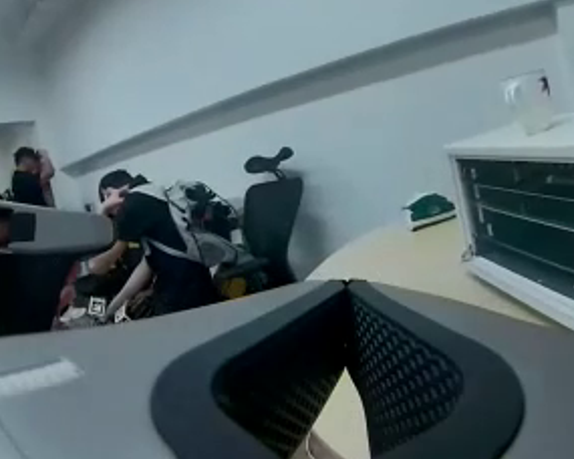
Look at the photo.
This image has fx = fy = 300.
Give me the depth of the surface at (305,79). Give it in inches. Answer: 63.7 inches
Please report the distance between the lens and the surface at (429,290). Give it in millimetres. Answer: 573 millimetres
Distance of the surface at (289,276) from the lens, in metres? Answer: 1.555 metres
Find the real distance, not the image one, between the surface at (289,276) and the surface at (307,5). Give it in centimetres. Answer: 140.8 centimetres
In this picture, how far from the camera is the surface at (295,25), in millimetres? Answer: 1389 millimetres
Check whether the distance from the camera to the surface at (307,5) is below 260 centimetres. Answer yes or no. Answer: yes
